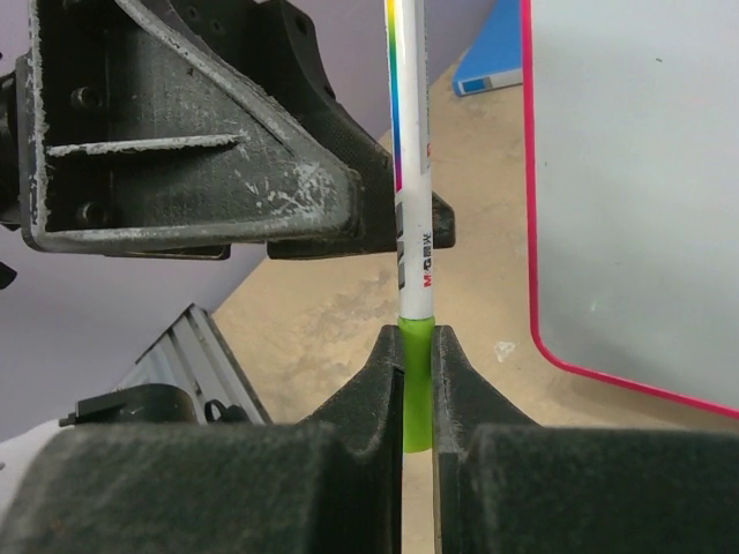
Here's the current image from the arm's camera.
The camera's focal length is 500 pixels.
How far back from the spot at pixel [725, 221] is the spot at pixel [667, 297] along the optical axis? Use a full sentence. Behind the spot at pixel [725, 221], at a greater camera distance, sits the spot at pixel [667, 297], by 3.3 cm.
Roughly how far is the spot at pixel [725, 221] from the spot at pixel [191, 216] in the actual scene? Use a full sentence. Measured point to point, the spot at pixel [725, 221] and the spot at pixel [191, 216] are 21.6 cm apart.
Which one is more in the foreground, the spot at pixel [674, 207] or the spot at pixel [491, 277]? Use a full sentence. Of the two, the spot at pixel [674, 207] and the spot at pixel [491, 277], the one nearest the camera is the spot at pixel [674, 207].
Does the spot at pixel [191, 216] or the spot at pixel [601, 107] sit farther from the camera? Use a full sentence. Of the spot at pixel [191, 216] and the spot at pixel [601, 107], the more remote from the camera is the spot at pixel [601, 107].
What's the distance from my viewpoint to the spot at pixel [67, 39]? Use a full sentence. Judging by eye, the spot at pixel [67, 39] is 13.3 cm from the camera.
